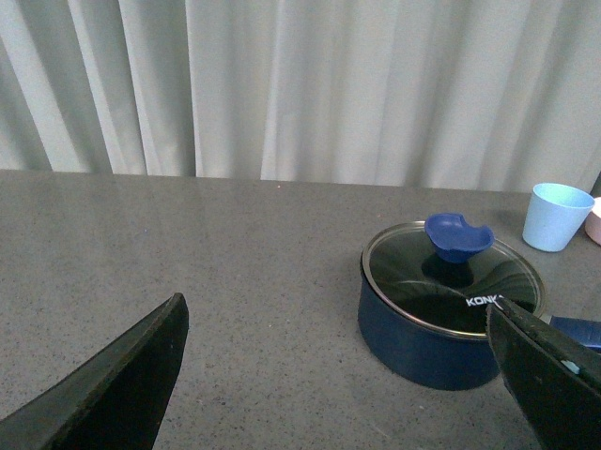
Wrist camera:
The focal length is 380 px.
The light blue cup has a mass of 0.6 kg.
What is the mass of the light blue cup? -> 0.6 kg
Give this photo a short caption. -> Lidded blue pot on a speckled surface
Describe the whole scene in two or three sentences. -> A dark blue pot with a glass lid and a blue knob sits on the right side of a grey-brown speckled surface, with a light blue cup and part of a pink item behind it. A pale curtain hangs across the background. Two dark gripper fingers reach in from the lower left and lower right.
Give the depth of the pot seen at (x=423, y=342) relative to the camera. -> About 31.8 centimeters
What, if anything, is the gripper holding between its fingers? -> Nothing
